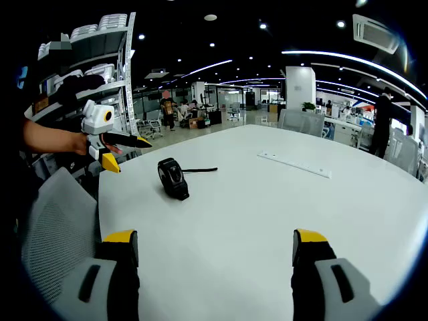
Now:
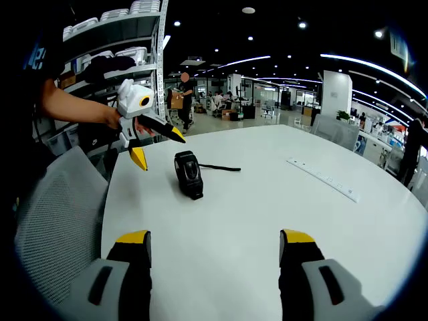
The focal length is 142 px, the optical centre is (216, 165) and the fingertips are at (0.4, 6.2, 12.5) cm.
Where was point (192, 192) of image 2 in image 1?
[179, 193]
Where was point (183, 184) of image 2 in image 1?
[169, 188]
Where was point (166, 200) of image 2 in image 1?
[154, 205]
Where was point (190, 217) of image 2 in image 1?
[180, 217]
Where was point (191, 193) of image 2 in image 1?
[178, 195]
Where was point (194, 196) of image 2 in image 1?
[181, 197]
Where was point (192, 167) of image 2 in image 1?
[176, 171]
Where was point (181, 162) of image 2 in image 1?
[165, 168]
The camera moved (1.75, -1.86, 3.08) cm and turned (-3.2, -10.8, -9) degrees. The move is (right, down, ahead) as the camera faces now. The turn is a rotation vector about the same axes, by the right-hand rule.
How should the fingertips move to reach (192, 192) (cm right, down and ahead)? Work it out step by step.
Same point in image 1: (179, 193)
Lens distortion: too large to triangulate
Estimated depth ≈ 31.4 cm
Right of the camera = (x - centre x) * depth / focal length = (192 - 216) * 31.4 / 142 = -5.3 cm
Down from the camera = (y - centre y) * depth / focal length = (192 - 165) * 31.4 / 142 = 6.0 cm
Offset = (right, down, depth) - fingertips = (-5.3, 6.0, 31.4) - (0.4, 6.2, 12.5) = (-5.7, -0.2, 18.9) cm
Between the fingers? no
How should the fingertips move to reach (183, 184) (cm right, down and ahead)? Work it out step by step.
Same point in image 1: (169, 188)
Lens distortion: too large to triangulate
Estimated depth ≈ 31.8 cm
Right of the camera = (x - centre x) * depth / focal length = (183 - 216) * 31.8 / 142 = -7.4 cm
Down from the camera = (y - centre y) * depth / focal length = (184 - 165) * 31.8 / 142 = 4.3 cm
Offset = (right, down, depth) - fingertips = (-7.4, 4.3, 31.8) - (0.4, 6.2, 12.5) = (-7.8, -1.9, 19.3) cm
Between the fingers? no
